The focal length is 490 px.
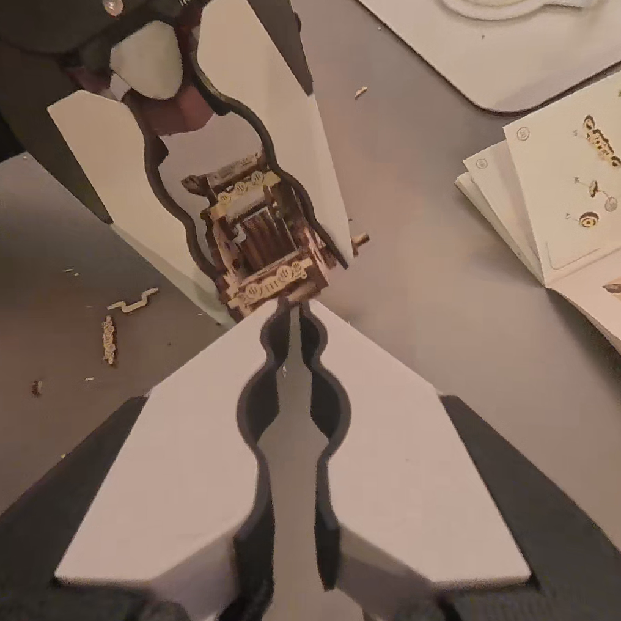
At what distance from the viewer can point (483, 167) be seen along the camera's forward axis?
0.298m

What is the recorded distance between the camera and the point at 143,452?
0.261 ft

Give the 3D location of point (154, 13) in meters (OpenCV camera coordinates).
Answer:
(-0.051, -0.095, 0.166)

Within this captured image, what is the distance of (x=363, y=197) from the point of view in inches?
12.63

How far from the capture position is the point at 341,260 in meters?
0.200

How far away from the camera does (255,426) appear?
10.0 cm

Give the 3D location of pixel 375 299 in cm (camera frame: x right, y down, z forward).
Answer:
(3.7, -0.5, 28.5)

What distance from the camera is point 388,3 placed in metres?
0.403

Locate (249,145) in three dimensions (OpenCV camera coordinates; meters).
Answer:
(-0.044, -0.114, 0.355)

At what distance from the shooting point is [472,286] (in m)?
0.281

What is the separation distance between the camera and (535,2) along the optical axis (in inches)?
14.77

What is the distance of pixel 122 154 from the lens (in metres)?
0.171

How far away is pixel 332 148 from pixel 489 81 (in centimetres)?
11.5
